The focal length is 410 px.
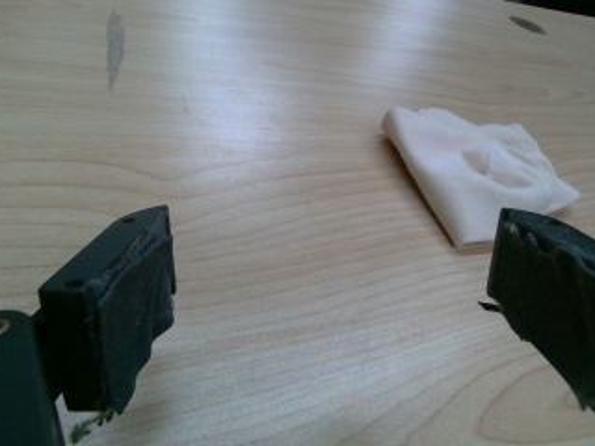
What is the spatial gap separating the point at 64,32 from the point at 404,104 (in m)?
0.205

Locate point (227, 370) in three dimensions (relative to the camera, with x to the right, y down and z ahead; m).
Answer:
(-0.021, 0.044, 0.118)

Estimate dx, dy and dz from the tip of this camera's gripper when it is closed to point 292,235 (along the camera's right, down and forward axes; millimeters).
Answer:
(-10, -3, 48)

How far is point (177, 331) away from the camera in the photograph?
122 millimetres

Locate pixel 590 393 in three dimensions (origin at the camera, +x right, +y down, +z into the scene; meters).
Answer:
(0.051, 0.030, 0.071)

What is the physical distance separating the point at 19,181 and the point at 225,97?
0.109 meters

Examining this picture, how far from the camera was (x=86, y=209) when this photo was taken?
14.4cm

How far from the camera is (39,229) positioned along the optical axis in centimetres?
13.3

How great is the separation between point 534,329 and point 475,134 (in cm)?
16.5

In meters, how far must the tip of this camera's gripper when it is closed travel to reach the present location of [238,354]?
0.043

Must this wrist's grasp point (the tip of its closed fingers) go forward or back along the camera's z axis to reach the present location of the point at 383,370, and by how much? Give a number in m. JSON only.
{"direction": "forward", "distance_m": 0.018}

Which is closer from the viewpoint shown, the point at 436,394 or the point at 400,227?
the point at 436,394

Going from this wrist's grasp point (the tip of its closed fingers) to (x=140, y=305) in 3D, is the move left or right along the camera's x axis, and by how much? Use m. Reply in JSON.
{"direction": "left", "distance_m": 0.038}

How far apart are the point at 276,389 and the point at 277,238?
58mm

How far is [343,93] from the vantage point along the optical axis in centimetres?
25.2

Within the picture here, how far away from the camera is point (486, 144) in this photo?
218 millimetres

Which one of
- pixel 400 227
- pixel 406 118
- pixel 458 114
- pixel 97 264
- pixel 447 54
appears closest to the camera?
pixel 97 264

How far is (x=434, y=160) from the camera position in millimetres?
201

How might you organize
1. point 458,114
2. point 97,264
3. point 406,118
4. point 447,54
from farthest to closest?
point 447,54, point 458,114, point 406,118, point 97,264

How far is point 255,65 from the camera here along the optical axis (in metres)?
0.248

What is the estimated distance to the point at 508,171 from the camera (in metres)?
0.204

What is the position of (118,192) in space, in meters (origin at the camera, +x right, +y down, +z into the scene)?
(-0.068, -0.012, 0.153)

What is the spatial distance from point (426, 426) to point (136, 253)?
0.101 meters

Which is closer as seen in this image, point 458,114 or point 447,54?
point 458,114

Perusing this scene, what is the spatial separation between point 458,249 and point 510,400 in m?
0.066

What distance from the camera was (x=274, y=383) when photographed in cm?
11.9
